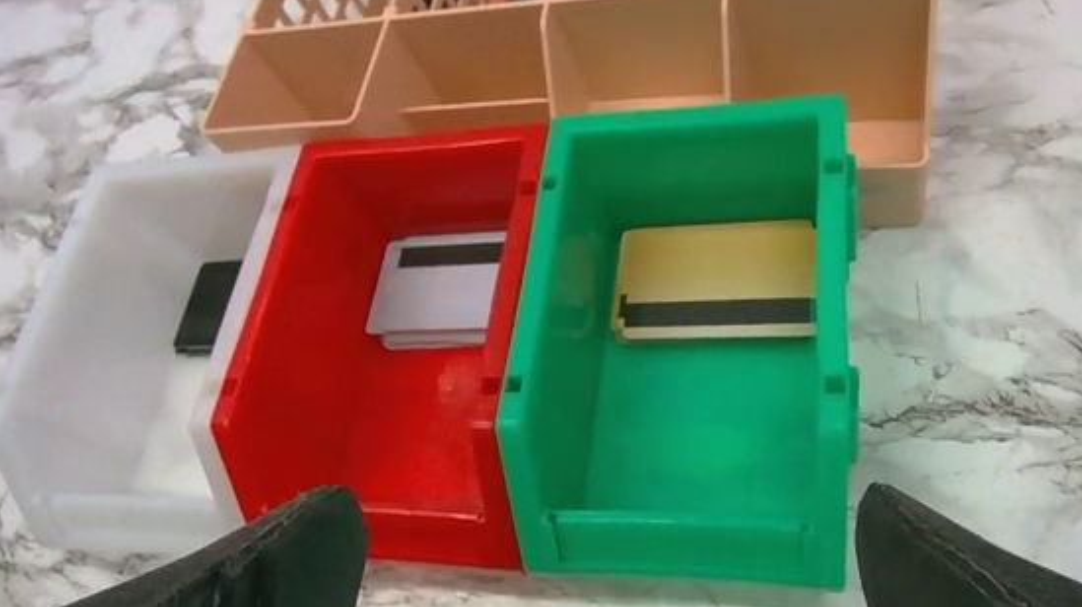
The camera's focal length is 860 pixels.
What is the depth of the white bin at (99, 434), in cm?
39.9
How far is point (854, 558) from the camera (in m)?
0.32
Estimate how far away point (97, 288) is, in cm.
40.7
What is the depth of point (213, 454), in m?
0.34
